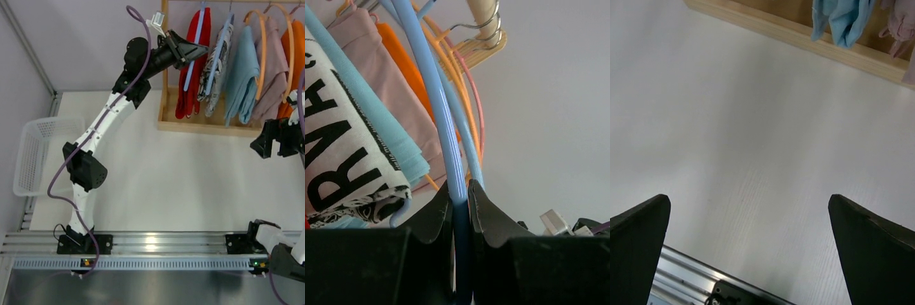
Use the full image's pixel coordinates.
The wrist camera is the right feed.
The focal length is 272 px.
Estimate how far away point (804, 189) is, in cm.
46.8
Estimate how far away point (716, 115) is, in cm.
50.8
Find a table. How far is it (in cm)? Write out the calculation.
Position in the image: (747, 199)
Edge pixels: (699, 258), (784, 44)
Size in the image = √((784 − 699)² + (258 − 44)²) = 230 px
Physical size ≈ 42.3 cm
Depth = focal length × physical size ÷ size in the image = 272 × 42.3 ÷ 230 = 50.0 cm
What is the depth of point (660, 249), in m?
0.14
